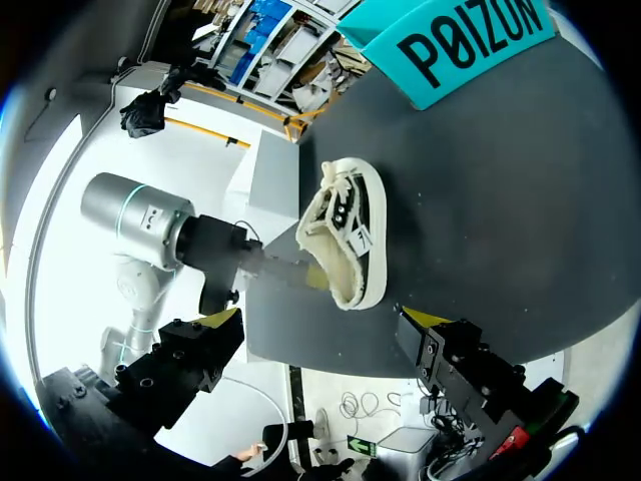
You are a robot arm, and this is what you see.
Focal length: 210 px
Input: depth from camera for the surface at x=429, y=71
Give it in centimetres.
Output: 21.4 cm.
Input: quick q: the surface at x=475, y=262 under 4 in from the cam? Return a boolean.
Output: False
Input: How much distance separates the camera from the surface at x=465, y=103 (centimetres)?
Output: 22.1 cm.
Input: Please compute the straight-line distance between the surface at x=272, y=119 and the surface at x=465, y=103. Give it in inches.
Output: 93.5 in.
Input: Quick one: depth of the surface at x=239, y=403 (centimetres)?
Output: 117.3 cm.
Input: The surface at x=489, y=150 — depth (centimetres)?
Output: 19.4 cm.
